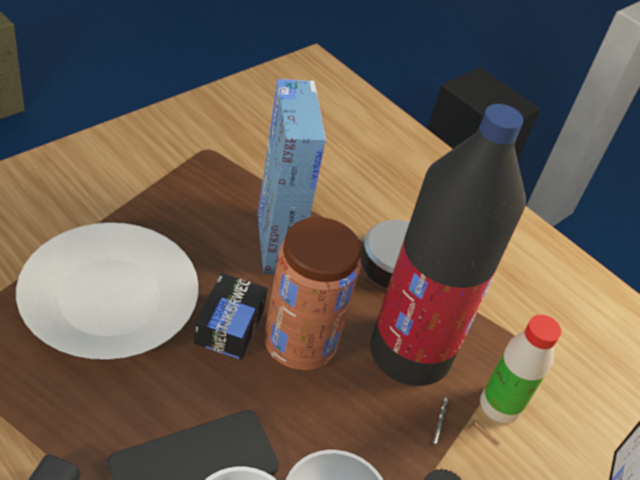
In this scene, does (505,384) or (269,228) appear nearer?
(505,384)

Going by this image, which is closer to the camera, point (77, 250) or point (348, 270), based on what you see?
point (348, 270)

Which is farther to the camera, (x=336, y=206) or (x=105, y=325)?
(x=336, y=206)

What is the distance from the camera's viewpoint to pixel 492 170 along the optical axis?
661 mm

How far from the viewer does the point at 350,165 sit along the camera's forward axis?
3.485 ft

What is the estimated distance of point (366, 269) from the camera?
926 millimetres

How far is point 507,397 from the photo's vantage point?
31.47 inches

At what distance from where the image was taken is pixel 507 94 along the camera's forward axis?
222.2 cm

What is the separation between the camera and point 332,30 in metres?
2.908

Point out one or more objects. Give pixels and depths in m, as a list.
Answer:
- bottle (451, 252): 0.703 m
- box (289, 165): 0.799 m

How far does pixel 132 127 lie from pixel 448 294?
19.80 inches

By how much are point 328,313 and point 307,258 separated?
0.208 ft

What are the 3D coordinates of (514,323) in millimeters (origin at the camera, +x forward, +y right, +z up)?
(923, 215, -92)

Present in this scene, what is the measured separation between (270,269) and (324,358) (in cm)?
13.2

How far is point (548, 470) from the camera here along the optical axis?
0.801m

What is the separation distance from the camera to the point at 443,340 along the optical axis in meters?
0.788

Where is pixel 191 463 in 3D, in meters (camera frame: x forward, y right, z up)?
(0.738, -0.113, -0.197)

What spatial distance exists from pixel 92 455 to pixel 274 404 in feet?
0.567
